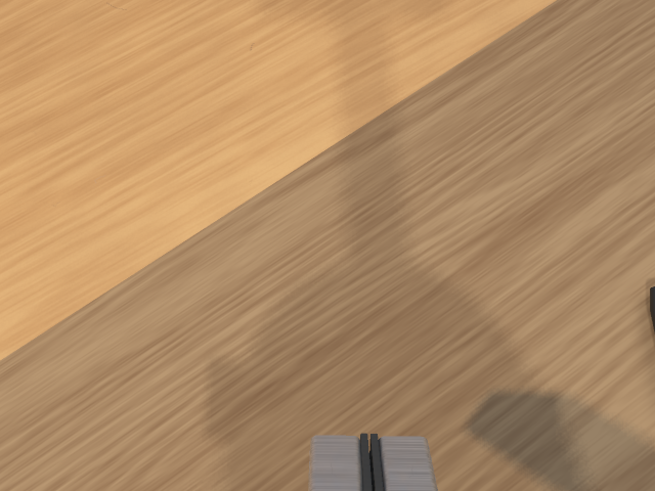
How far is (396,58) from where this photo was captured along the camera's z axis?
26.9cm

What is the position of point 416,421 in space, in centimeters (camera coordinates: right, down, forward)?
(2.8, 5.6, 20.1)

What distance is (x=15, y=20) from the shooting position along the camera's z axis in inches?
12.37

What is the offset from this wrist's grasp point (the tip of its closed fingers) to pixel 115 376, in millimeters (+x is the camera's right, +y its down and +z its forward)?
(-84, -4, 69)

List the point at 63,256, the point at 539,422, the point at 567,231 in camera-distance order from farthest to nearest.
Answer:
the point at 63,256, the point at 567,231, the point at 539,422

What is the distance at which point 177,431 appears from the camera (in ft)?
0.69

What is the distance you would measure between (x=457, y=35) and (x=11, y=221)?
0.655 ft

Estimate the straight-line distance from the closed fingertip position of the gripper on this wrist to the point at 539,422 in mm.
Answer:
70

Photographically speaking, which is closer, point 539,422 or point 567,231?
point 539,422

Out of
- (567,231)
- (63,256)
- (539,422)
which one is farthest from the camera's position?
(63,256)

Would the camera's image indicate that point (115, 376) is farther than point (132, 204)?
No

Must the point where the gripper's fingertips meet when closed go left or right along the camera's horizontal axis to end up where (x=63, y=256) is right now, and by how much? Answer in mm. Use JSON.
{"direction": "left", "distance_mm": 112}

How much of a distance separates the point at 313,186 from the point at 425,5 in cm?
10.1

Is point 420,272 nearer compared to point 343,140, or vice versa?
point 420,272

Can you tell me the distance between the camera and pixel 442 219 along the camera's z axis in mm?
231

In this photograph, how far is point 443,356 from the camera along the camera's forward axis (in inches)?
8.23

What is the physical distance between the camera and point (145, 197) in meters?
0.26

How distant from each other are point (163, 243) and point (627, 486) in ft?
0.58

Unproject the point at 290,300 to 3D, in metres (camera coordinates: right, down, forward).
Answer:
(-0.013, 0.019, 0.226)

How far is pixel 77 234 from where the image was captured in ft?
0.83

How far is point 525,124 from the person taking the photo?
0.801 feet

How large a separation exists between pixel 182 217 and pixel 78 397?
0.247ft

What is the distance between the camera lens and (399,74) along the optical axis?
0.868 ft

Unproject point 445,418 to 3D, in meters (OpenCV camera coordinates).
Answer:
(0.037, 0.054, 0.200)

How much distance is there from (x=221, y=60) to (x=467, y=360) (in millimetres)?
168

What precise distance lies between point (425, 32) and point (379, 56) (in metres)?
0.02
